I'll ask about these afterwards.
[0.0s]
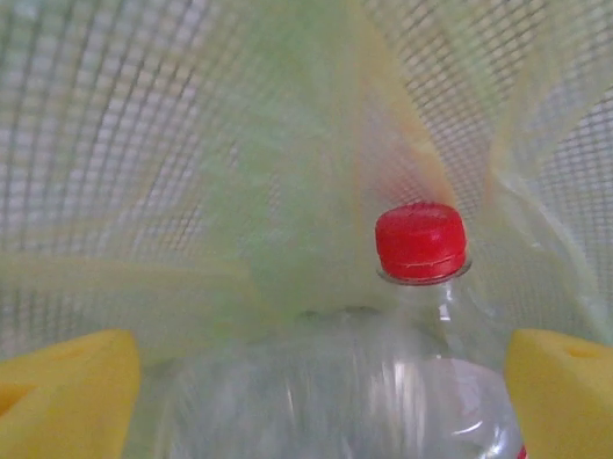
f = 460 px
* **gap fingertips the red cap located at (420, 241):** 5.7 cm
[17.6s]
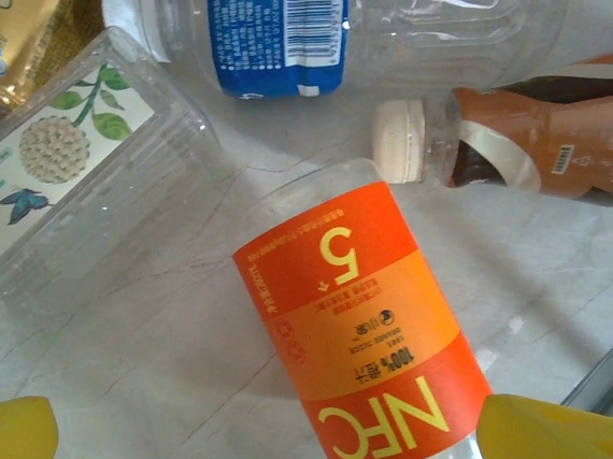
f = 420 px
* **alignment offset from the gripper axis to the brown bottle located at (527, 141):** 9.0 cm to the right / 4.6 cm up
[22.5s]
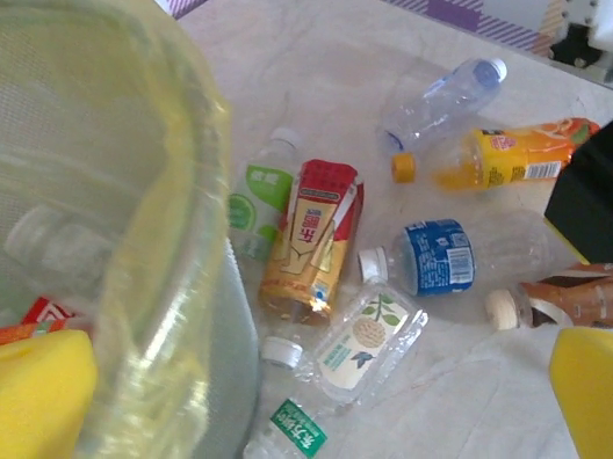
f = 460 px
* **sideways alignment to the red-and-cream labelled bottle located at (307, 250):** 0.8 cm to the left
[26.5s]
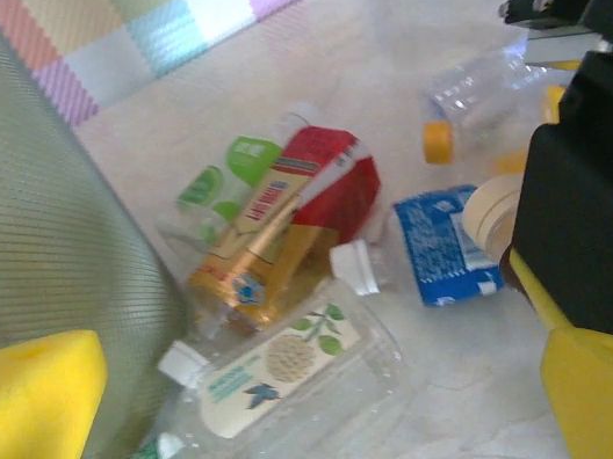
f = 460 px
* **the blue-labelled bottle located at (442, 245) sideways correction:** 6.1 cm to the right
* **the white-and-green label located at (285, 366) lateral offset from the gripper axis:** 1.6 cm to the left
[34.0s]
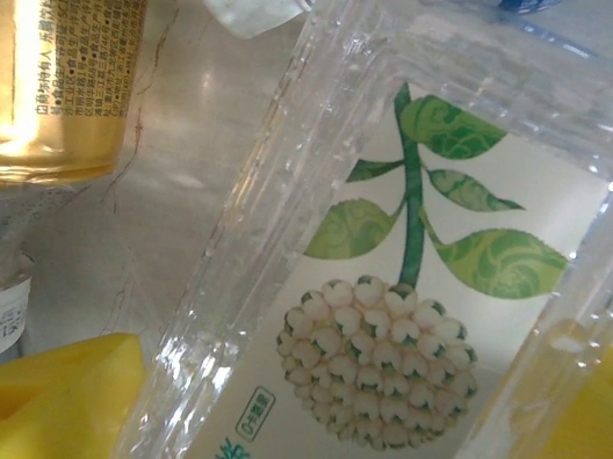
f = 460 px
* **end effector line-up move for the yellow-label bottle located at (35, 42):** 4.8 cm to the left / 6.0 cm up
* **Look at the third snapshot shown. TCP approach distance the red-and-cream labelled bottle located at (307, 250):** 24.2 cm
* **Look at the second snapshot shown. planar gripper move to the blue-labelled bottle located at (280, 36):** 0.5 cm to the right / 7.8 cm up
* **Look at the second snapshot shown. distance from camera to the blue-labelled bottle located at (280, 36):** 14.0 cm
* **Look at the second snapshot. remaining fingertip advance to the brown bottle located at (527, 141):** 7.7 cm
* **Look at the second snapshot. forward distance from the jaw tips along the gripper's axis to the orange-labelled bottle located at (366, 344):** 2.7 cm
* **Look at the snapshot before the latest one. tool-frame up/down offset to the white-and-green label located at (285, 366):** 9.2 cm down
